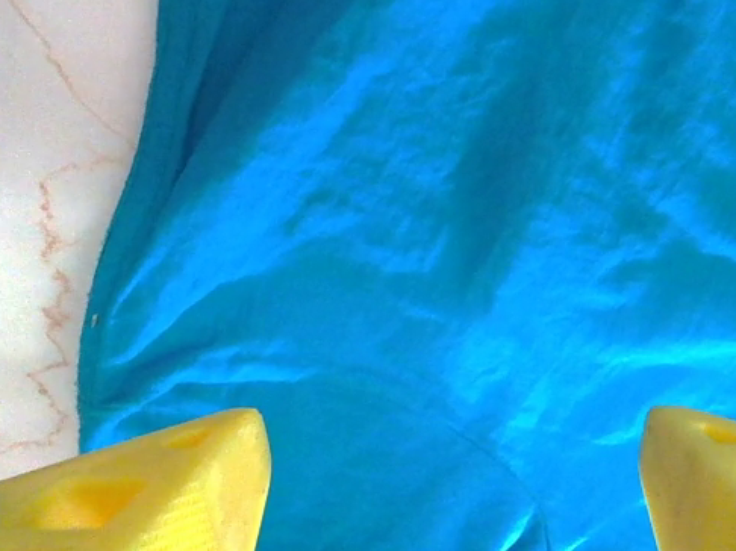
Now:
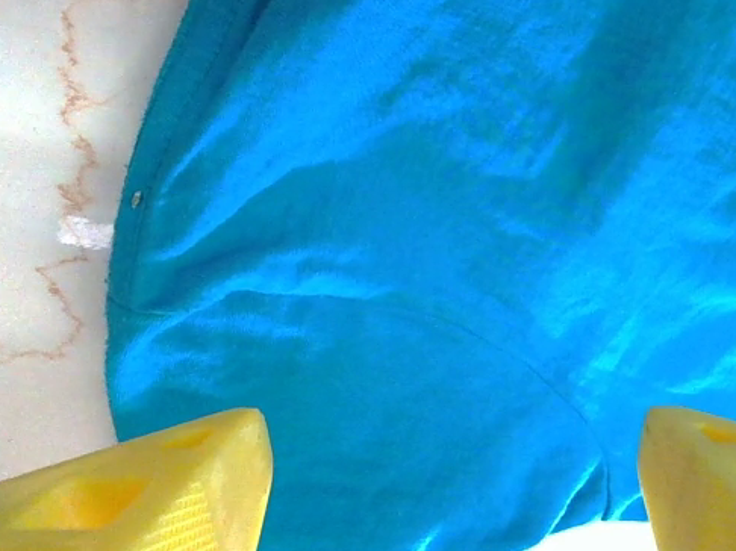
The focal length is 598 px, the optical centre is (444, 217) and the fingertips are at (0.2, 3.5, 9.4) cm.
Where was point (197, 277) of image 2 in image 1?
[146, 376]
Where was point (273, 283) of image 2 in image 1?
[210, 375]
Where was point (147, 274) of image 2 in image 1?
[105, 377]
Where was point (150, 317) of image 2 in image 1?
[111, 409]
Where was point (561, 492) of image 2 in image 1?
[494, 543]
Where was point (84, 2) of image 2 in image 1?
[55, 173]
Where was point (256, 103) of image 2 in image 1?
[178, 244]
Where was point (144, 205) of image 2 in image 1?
[99, 324]
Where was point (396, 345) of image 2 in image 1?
[326, 418]
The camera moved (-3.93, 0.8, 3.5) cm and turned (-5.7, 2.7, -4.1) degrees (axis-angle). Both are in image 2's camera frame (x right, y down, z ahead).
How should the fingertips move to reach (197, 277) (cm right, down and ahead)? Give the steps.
In image 1: (146, 376)
Lens distortion: small
Without the rotation = (146, 376) rotated by (5.7, -2.7, 4.1) degrees = (108, 294)
Disparity in x = 108 - 197 = -89 px
Pixels from centre = 108 - 444 = -336 px
Depth = (focal length * move right - pixels from centre * move ahead) / disparity = (598 * (-3.93) - (-336) * 3.5) / (-89) = (-2350.14 - (-1176)) / (-89) = -1174.14 / (-89) = 13.2 cm
Right of the camera = (x - centre x) * depth / focal length = (197 - 444) * 13.2 / 598 = -5.5 cm
Down from the camera = (y - centre y) * depth / focal length = (277 - 217) * 13.2 / 598 = 1.3 cm
From the fingertips = (right, down, depth) - fingertips = (-5.5, 1.3, 13.2) - (0.2, 3.5, 9.4) = (-5.7, -2.2, 3.8) cm
Between the fingers? no
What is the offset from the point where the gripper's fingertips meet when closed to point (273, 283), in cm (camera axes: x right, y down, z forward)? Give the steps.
In image 1: (210, 375)
Lens distortion: small
Without the rotation = (210, 375) rotated by (5.7, -2.7, 4.1) degrees = (173, 297)
Disparity in x = 173 - 273 = -100 px
Pixels from centre = 173 - 444 = -271 px
Depth = (focal length * move right - pixels from centre * move ahead) / disparity = (598 * (-3.93) - (-271) * 3.5) / (-100) = (-2350.14 - (-948.5)) / (-100) = -1401.64 / (-100) = 14.0 cm
Right of the camera = (x - centre x) * depth / focal length = (273 - 444) * 14.0 / 598 = -4.0 cm
Down from the camera = (y - centre y) * depth / focal length = (283 - 217) * 14.0 / 598 = 1.5 cm
From the fingertips = (right, down, depth) - fingertips = (-4.0, 1.5, 14.0) - (0.2, 3.5, 9.4) = (-4.2, -2.0, 4.6) cm
Between the fingers? no
